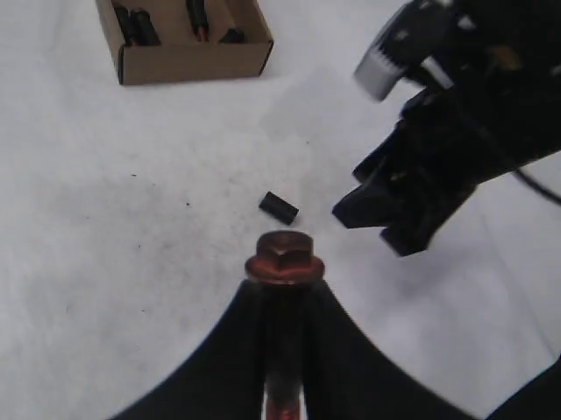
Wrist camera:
<question>How much more distant from the viewpoint is pixel (398,308) than pixel (66,226)?</question>
<answer>6.6 centimeters</answer>
<question>How much more distant from the viewpoint is pixel (10,309) than the copper bolt at (282,263)?</question>
<answer>19.8 centimeters</answer>
<question>How much more distant from the viewpoint is pixel (522,266) than pixel (93,369)?</question>
<answer>18.1 centimeters</answer>
<question>How much more distant from the viewpoint is pixel (533,109) than pixel (222,360)?</question>
<answer>15.4 centimeters</answer>
<question>Checking: how far is pixel (10,309) from pixel (533,109)?</question>
<answer>35.3 centimeters</answer>
<question>What is the true 3D distance from the copper bolt at (282,263) to pixel (66,226)?</question>
<answer>29.1 centimeters</answer>
<question>Q: distance between pixel (398,308) and pixel (522,266)?</question>
<answer>17.7 centimeters</answer>
